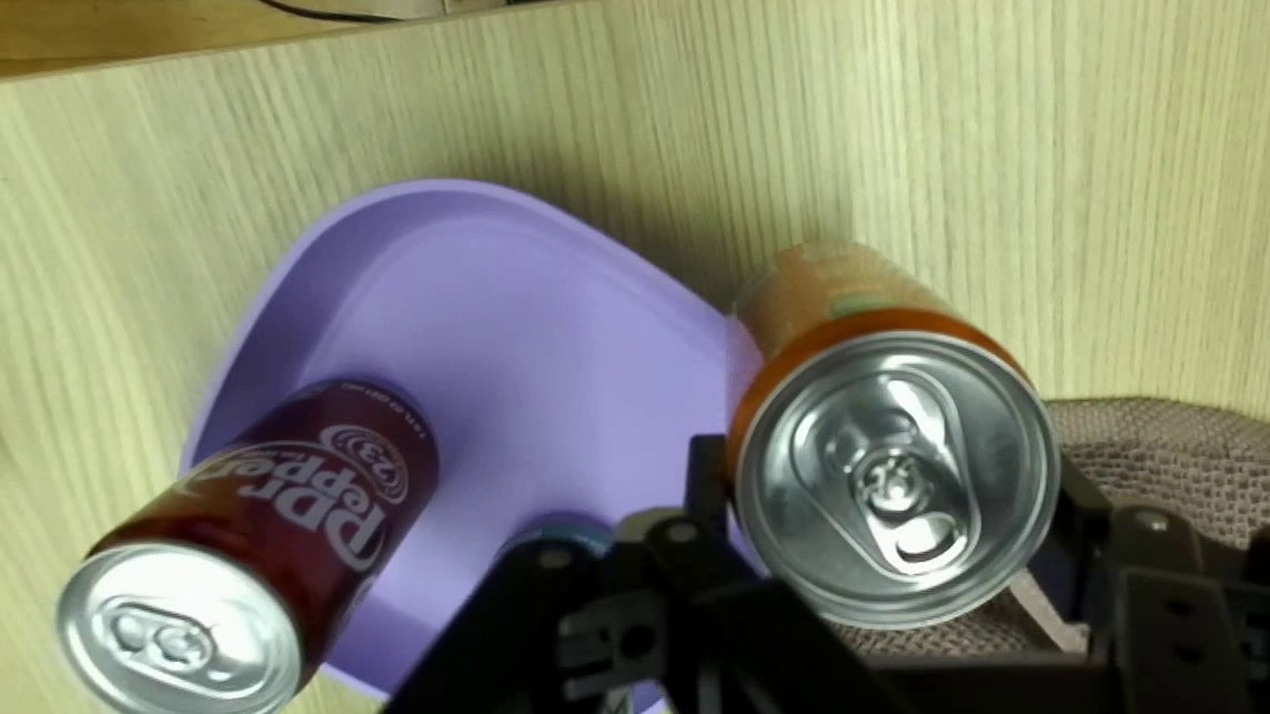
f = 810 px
Question: Teleop here, how wide is the dark red Dr Pepper can at (209,595) so I can set the jaws (millimeters)? A rough figure will do. Answer in JSON.
Answer: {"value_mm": 56}

Question: Which is nearest the camera out of the brown cloth and the orange can at (890,442)? Answer in JSON.
Answer: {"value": "orange can"}

